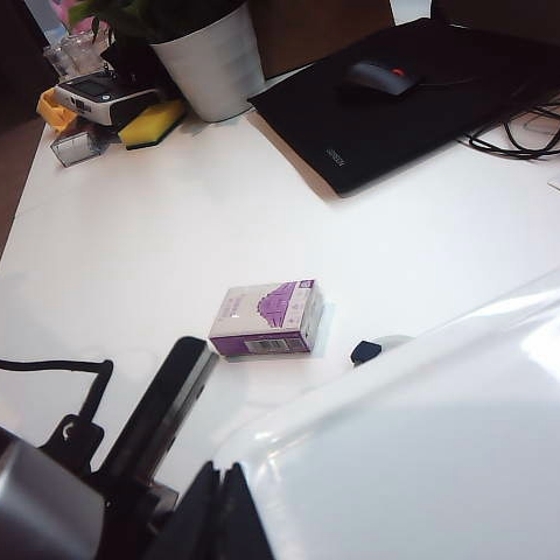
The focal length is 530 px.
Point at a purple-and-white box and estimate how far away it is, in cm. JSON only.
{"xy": [268, 317], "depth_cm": 38.6}
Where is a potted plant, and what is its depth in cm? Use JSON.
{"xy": [203, 40], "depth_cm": 76.5}
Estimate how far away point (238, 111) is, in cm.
84.5
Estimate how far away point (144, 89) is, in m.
0.95
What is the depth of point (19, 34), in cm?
409.5
